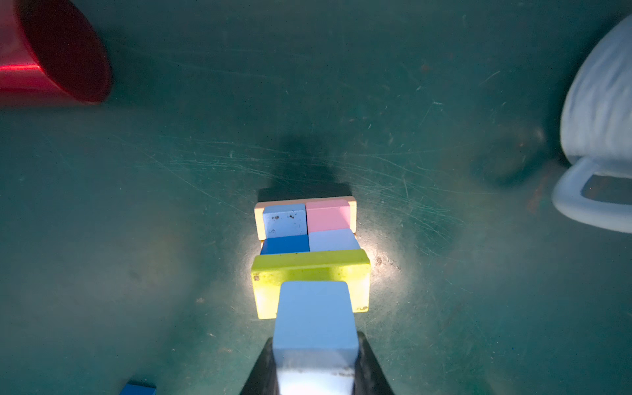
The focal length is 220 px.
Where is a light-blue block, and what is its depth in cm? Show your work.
Location: (284, 218)
Edges: (263, 222), (306, 219)
Apparent size = sqrt((306 - 263)^2 + (222 - 219)^2) = 43 px
Physical size: about 2.9 cm
Distance = focal length * physical size / apparent size = 220 * 2.9 / 43 = 14.8 cm
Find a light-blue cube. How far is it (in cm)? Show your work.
Location: (314, 340)
Edges: (273, 338), (357, 338)
Apparent size = 357 - 273 = 84 px
Physical size: about 3.1 cm
Distance = focal length * physical size / apparent size = 220 * 3.1 / 84 = 8.1 cm
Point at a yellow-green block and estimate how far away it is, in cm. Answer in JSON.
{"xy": [345, 265], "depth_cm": 11.3}
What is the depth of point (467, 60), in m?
0.15
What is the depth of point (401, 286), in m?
0.21
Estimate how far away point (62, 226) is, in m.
0.17
